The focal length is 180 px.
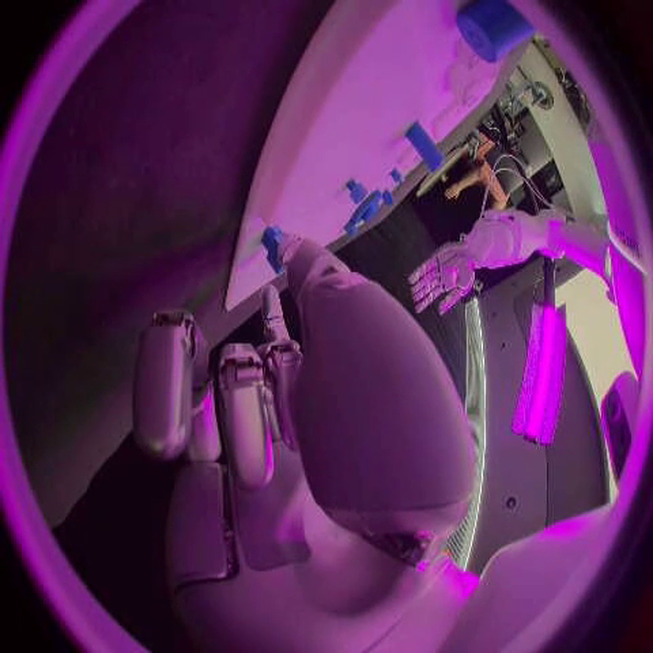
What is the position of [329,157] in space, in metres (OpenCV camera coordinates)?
(0.005, -0.078, 0.088)

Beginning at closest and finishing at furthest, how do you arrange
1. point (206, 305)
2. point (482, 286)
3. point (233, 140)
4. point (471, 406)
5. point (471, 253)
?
point (233, 140) → point (206, 305) → point (471, 253) → point (471, 406) → point (482, 286)

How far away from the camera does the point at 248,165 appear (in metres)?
0.071

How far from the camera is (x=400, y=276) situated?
4.626 feet

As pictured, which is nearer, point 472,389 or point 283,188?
point 283,188

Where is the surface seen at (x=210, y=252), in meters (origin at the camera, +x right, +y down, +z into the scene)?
(-0.069, -0.038, 0.100)

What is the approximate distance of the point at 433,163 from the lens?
11.0 centimetres

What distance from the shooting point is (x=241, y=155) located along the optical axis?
0.210 feet

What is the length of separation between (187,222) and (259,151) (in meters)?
0.043

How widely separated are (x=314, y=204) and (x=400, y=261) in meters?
1.586

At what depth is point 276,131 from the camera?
2.39 inches

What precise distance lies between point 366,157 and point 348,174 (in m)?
0.018

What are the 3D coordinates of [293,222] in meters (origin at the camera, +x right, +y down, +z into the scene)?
(-0.022, -0.067, 0.137)

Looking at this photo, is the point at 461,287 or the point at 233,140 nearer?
the point at 233,140

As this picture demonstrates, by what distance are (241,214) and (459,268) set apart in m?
0.444

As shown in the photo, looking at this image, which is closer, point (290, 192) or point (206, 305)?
point (290, 192)

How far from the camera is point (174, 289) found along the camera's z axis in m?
0.094

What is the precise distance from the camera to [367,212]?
265mm

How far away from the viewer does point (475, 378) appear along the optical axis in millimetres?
1628

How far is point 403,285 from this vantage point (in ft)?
4.582

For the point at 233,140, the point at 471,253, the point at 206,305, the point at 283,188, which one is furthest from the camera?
the point at 471,253

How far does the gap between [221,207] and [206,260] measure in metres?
0.034

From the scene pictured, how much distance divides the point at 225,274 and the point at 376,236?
1490 mm
